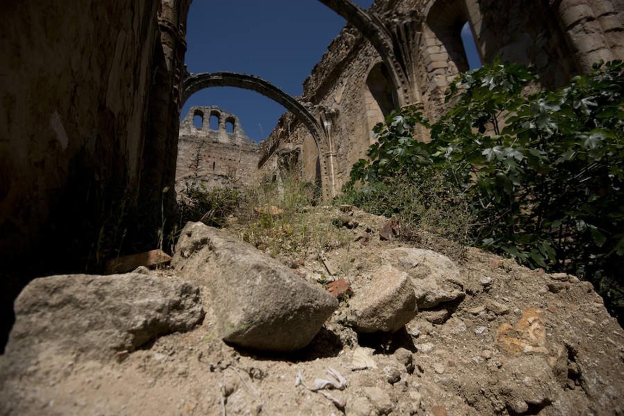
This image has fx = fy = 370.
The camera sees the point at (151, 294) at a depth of 35.6 inches.
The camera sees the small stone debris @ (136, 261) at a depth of 47.4 inches.
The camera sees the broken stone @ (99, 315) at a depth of 32.5 inches.
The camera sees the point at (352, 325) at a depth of 46.8 inches.
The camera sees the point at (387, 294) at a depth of 45.6 inches.
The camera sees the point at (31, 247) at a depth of 38.1 inches.
